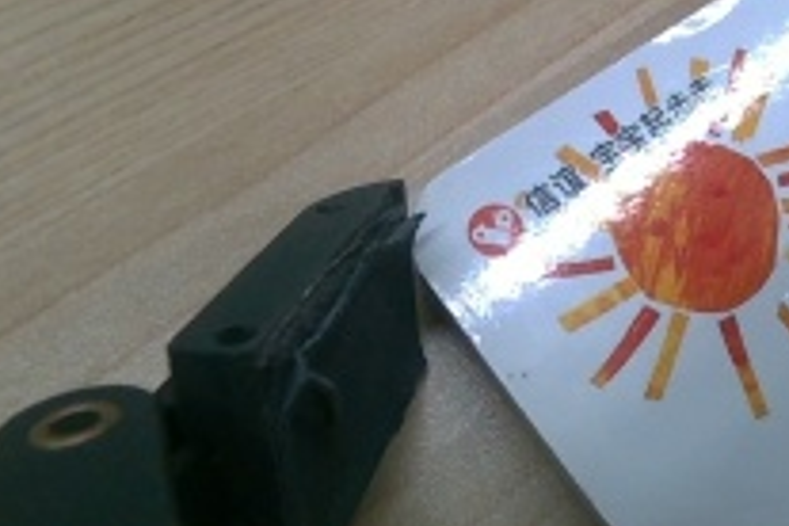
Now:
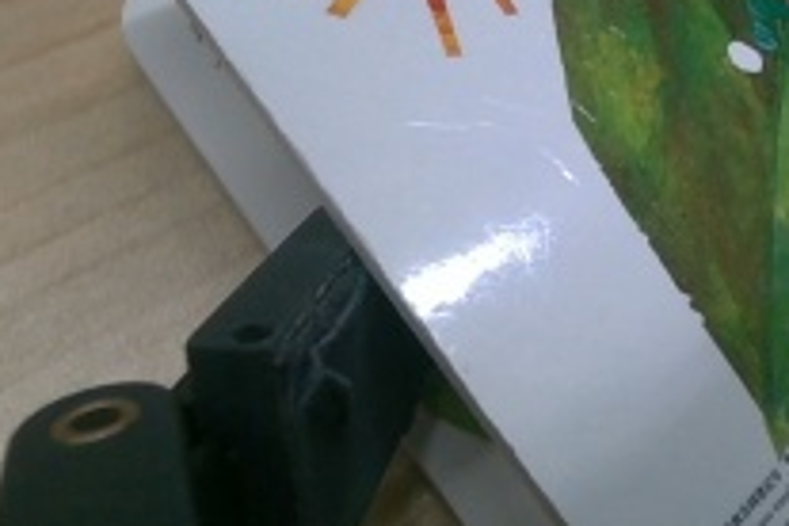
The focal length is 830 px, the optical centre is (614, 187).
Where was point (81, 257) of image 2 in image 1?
hidden
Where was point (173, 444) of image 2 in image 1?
on the gripper
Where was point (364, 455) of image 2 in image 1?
on the gripper
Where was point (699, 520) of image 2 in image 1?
out of view
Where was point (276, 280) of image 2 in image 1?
on the gripper
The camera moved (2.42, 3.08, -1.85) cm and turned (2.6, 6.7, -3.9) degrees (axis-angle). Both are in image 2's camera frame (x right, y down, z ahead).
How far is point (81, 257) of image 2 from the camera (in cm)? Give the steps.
Match in image 1: hidden, so can't triangulate
Depth ≈ 10.9 cm
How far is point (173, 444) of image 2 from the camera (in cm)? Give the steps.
Match in image 1: it moves with the camera, so can't triangulate
Depth ≈ 5.7 cm
